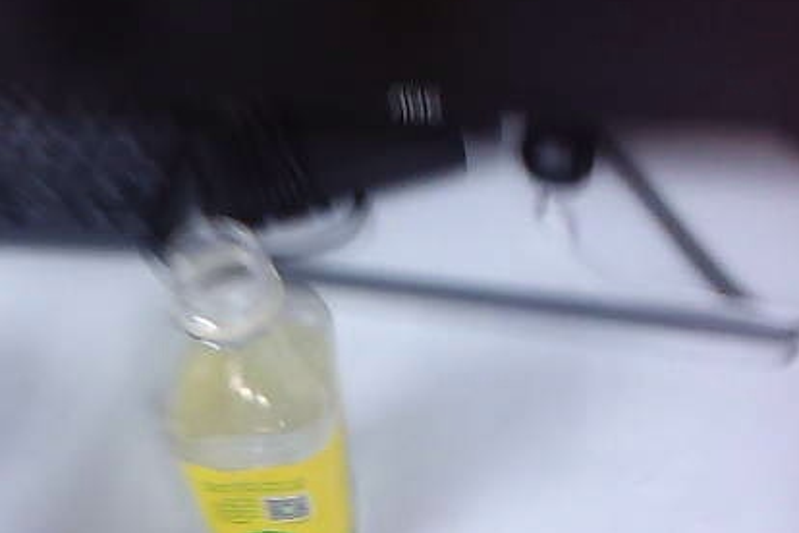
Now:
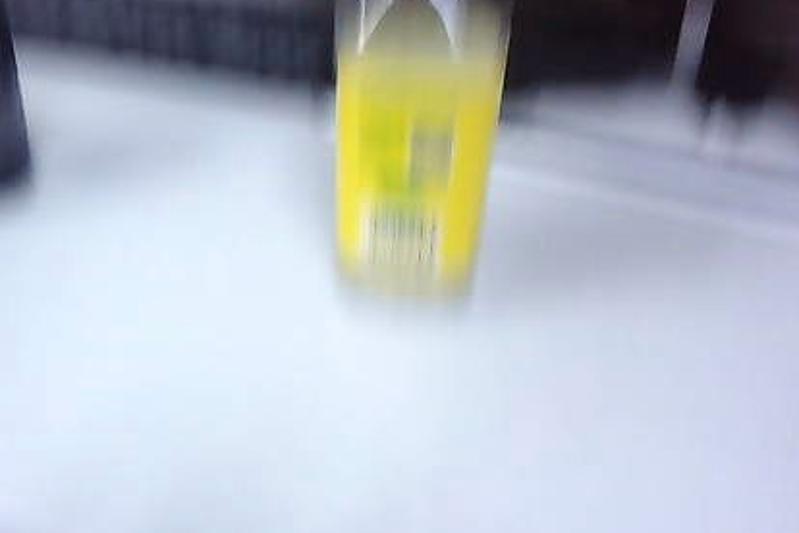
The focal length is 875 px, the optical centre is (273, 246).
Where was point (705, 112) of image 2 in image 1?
[541, 187]
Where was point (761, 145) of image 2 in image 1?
[599, 229]
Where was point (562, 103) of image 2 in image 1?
[404, 204]
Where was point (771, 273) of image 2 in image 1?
[628, 427]
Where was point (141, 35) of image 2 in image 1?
out of view
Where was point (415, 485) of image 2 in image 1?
out of view
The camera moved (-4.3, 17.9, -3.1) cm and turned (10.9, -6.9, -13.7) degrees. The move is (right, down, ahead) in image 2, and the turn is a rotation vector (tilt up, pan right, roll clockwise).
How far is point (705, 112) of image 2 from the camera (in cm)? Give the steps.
Match in image 1: (541, 187)
Lens distortion: small
Without the rotation = (541, 187) rotated by (-10.9, 6.9, 13.7) degrees = (651, 436)
Parallax in y = 436 - 112 = 324 px
Pixels from centre = 436 - 246 = 190 px
Depth = (focal length * move down - pixels from centre * move ahead) / parallax = (875 * 17.9 - 190 * (-3.1)) / 324 = (15662.5 - (-589)) / 324 = 16251.5 / 324 = 50.2 cm
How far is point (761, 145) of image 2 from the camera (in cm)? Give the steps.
Match in image 1: (599, 229)
Lens distortion: small
Without the rotation = (599, 229) rotated by (-10.9, 6.9, 13.7) degrees = (708, 497)
Parallax in y = 497 - 145 = 352 px
Pixels from centre = 497 - 246 = 251 px
Depth = (focal length * move down - pixels from centre * move ahead) / parallax = (875 * 17.9 - 251 * (-3.1)) / 352 = (15662.5 - (-778.1)) / 352 = 16440.6 / 352 = 46.7 cm
